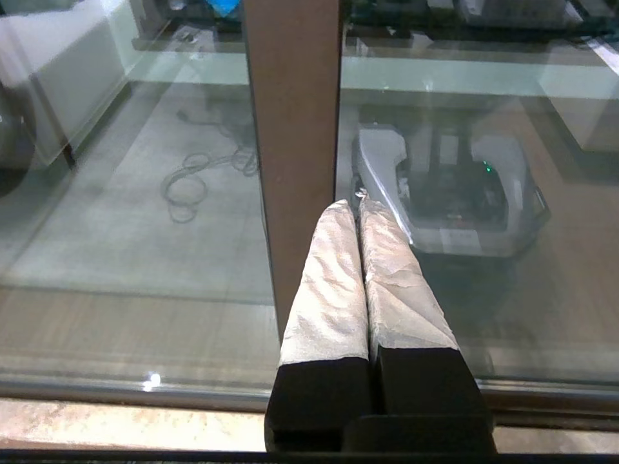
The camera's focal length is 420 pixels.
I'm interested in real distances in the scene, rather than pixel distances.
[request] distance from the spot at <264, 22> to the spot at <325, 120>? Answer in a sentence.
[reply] It comes to 3.8 centimetres.
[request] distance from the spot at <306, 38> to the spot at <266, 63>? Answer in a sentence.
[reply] It comes to 1.5 centimetres.
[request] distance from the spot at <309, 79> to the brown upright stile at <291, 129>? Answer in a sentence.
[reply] It comes to 2.1 centimetres.
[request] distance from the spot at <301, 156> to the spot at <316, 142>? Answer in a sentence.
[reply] It comes to 0.9 centimetres.
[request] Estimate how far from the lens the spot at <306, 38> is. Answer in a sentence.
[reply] It's roughly 12.9 centimetres from the lens.
